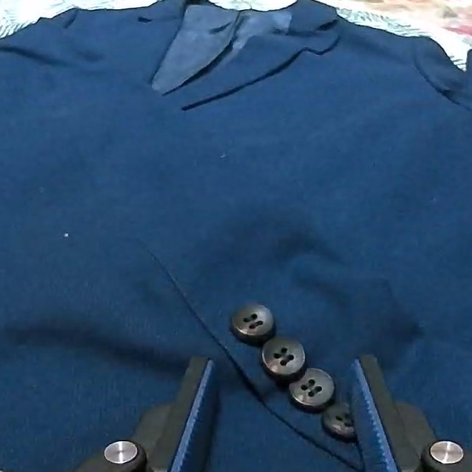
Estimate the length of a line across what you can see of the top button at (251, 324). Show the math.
Actual span ≈ 1.3 cm
Edges: (231, 324), (275, 324)
Span in the image = 275 - 231 = 44 px
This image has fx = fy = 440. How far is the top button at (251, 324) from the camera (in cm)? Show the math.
Depth = focal length × actual span / span in the image = 440 × 1.3 / 44 = 13.0 cm
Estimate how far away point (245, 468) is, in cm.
9.5
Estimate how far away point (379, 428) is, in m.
0.085
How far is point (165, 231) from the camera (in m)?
0.155
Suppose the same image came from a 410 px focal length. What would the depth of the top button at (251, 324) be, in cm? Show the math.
Depth = focal length × actual span / span in the image = 410 × 1.3 / 44 = 12.1 cm
